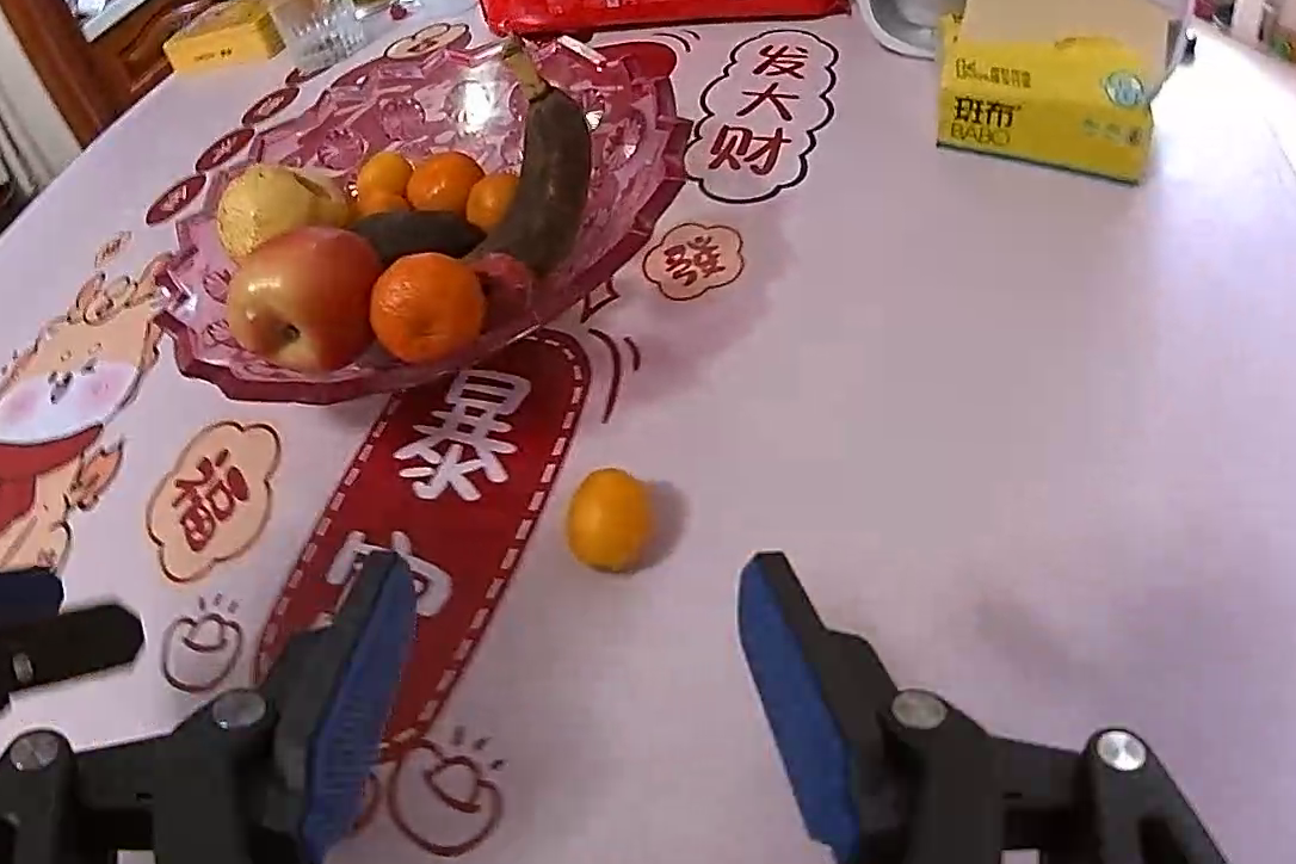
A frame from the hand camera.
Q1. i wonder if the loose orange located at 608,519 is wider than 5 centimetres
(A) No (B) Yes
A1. A

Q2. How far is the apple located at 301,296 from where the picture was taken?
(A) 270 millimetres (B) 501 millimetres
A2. A

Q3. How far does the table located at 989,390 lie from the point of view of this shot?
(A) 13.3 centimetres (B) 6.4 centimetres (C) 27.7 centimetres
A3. C

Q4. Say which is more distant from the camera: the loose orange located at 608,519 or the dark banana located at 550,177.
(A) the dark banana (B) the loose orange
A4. A

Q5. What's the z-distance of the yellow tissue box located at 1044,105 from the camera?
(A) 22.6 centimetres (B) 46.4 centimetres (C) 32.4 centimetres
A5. C

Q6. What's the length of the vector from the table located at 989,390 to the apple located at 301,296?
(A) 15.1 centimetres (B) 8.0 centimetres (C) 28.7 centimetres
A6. C

